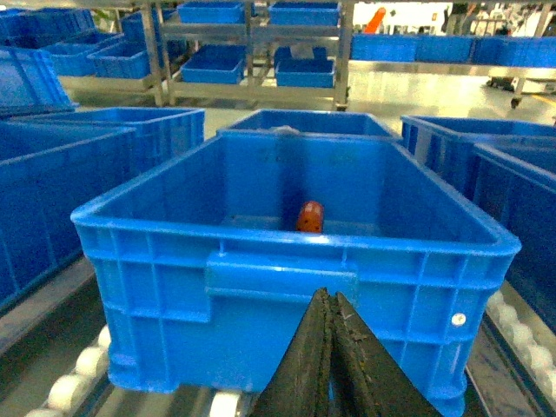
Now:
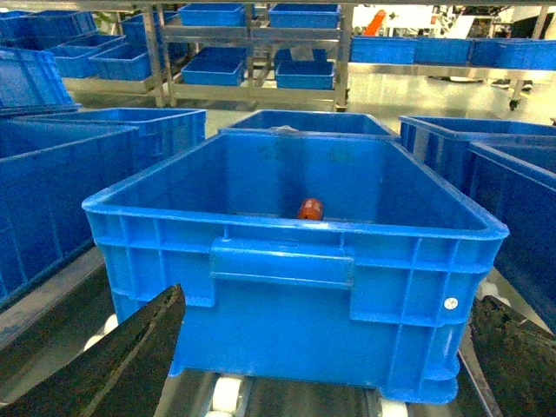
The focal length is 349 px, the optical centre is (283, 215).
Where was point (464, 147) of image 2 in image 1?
[468, 149]
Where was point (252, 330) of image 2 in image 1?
[250, 346]
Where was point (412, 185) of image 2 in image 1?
[415, 190]
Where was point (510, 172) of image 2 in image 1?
[516, 176]
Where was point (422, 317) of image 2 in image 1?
[429, 334]
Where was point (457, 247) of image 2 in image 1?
[466, 262]
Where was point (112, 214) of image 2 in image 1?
[102, 226]
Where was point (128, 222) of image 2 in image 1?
[119, 235]
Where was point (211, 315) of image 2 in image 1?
[207, 331]
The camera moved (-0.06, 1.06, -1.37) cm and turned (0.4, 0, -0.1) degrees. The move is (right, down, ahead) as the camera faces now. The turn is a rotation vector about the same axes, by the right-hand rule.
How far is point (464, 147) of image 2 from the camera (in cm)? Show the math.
In image 1: (468, 149)
Lens distortion: small
Corrected for the turn = (468, 149) rotated by (-0.4, 0, 0.1) degrees = (468, 152)
Shift in y = 152 - 147 = 5 px, too small to triangulate
Estimated depth ≈ 65.7 cm
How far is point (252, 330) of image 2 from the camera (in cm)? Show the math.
In image 1: (250, 346)
Lens distortion: small
Corrected for the turn = (250, 346) rotated by (-0.4, 0, 0.1) degrees = (250, 349)
Shift in y = 349 - 330 = 19 px
Pixels from centre = 349 - 215 = 134 px
Depth = (focal length × move down - pixels from centre × move ahead) / shift = (349 × 1.06 - 134 × (-1.37)) / 19 = (369.94 - (-183.58)) / 19 = 553.52 / 19 = 29.1 cm
